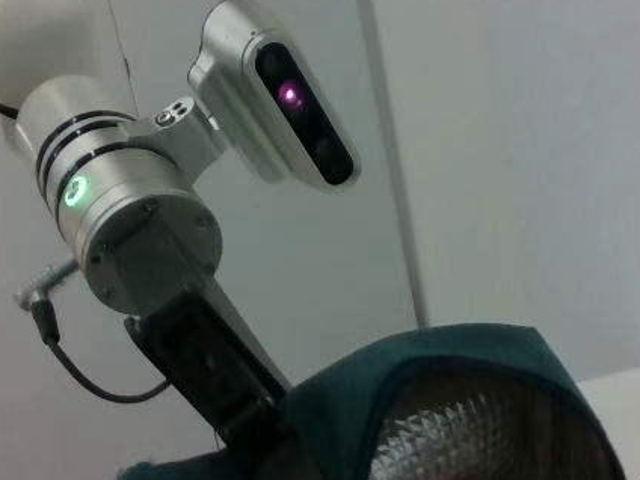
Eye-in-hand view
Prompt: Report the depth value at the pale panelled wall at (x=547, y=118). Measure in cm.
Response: About 89.1 cm

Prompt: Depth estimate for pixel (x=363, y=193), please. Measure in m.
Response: About 1.506 m

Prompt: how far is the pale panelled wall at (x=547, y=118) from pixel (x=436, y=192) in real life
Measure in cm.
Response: About 38.7 cm

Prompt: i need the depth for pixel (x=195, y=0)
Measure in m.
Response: About 1.441 m

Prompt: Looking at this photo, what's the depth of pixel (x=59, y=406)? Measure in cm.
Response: About 150.1 cm

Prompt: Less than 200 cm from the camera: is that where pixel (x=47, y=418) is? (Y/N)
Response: Y

